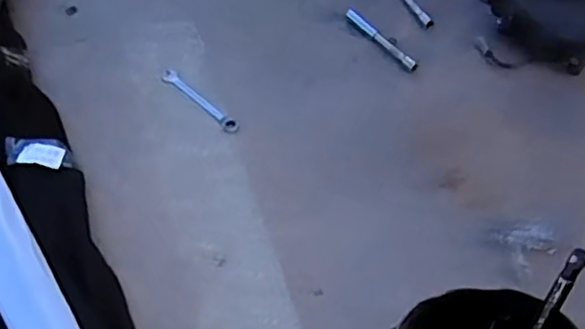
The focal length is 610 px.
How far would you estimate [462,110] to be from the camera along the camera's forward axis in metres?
1.034

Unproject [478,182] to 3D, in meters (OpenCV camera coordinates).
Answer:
(0.296, 0.028, 0.947)

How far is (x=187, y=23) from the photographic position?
1.197m

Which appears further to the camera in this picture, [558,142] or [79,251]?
[558,142]

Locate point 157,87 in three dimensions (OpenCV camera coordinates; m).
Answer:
(-0.229, -0.129, 1.095)

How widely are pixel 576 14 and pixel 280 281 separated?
66.8cm

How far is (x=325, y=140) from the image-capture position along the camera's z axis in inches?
40.06

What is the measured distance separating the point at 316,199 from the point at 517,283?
326mm

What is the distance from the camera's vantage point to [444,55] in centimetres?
110.7

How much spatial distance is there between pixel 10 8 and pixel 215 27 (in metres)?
0.371

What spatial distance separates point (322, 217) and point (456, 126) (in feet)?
0.946

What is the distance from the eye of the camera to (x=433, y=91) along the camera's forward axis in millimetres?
1062

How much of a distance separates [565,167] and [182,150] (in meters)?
0.622

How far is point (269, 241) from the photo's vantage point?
0.915 metres

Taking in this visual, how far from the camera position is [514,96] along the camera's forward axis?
104.7cm

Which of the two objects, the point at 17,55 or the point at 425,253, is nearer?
the point at 425,253

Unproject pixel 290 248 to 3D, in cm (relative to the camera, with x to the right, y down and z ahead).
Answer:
(-0.1, 12.6, 90.5)

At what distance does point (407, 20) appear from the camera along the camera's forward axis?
1.169 m

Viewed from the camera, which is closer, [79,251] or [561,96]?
[79,251]

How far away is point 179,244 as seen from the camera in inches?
35.81

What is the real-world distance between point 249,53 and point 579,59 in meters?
0.579
